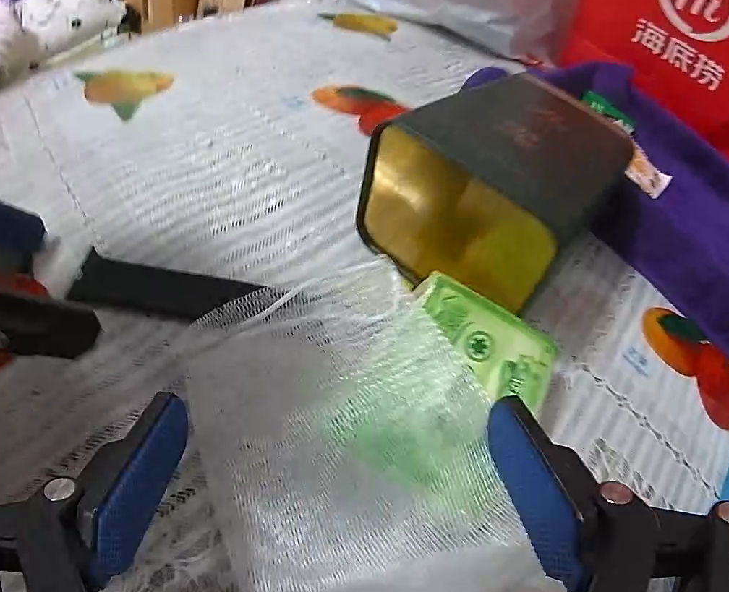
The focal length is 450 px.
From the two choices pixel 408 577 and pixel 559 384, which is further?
pixel 559 384

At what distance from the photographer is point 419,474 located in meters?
0.12

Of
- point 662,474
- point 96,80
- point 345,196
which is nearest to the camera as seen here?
point 662,474

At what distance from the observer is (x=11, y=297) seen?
0.09 m

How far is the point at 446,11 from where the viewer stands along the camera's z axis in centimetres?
36.0

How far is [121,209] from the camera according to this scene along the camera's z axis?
0.594ft

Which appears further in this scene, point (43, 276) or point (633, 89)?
point (633, 89)

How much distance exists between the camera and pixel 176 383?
0.453 feet

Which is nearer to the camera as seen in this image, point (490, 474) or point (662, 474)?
point (490, 474)

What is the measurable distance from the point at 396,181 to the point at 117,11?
1140 millimetres

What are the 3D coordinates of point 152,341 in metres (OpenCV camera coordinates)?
(-0.075, 0.017, 0.145)

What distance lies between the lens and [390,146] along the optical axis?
15.4cm

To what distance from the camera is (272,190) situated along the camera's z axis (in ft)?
0.67

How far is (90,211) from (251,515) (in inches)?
6.06

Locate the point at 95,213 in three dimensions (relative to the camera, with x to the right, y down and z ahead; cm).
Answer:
(-12.4, -3.8, 17.7)

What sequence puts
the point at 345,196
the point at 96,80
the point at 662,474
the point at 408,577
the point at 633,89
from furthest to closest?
the point at 633,89 > the point at 96,80 > the point at 345,196 > the point at 662,474 > the point at 408,577

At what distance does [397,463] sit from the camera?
120 millimetres

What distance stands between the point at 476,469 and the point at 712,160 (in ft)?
1.24

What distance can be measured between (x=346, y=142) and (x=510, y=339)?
15.3 centimetres

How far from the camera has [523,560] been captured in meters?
0.11

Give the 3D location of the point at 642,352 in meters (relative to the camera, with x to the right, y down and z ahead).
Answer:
(0.135, 0.028, 0.184)

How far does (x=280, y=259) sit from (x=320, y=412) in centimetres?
7.4

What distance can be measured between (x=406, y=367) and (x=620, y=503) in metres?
0.08
